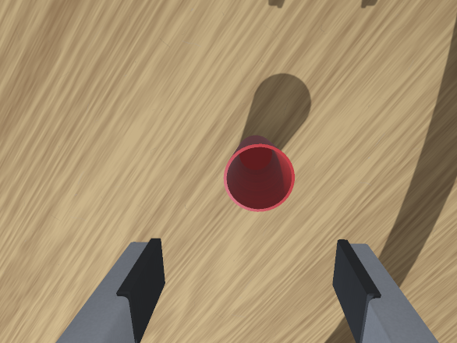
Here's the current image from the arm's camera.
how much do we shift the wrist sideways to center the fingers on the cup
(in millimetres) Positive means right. +11
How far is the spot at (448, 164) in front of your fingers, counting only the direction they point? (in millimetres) 283
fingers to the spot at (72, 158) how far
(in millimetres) 364
